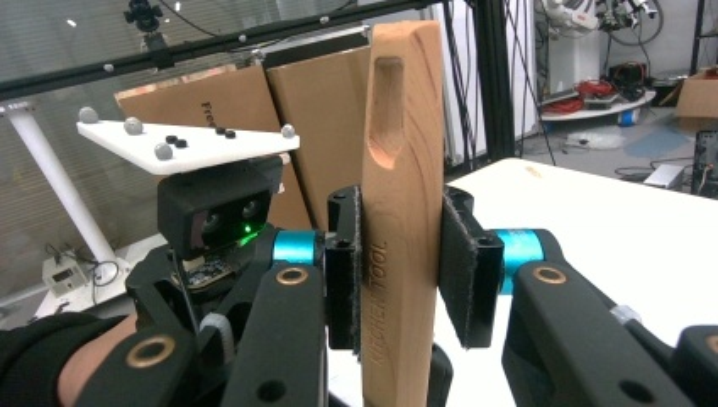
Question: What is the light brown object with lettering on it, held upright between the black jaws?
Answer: A wooden kitchen tool

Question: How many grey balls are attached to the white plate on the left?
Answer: There are four grey balls on the white plate.

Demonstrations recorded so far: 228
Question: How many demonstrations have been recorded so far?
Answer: So far, 228 demonstrations have been recorded.

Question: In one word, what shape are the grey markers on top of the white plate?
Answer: Spherical

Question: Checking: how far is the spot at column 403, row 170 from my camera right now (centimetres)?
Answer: 8.5

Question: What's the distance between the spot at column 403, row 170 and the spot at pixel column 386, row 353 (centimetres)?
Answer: 4.8

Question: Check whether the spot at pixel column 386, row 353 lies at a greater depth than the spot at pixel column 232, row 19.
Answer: no

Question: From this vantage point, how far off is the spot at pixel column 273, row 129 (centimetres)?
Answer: 183.3

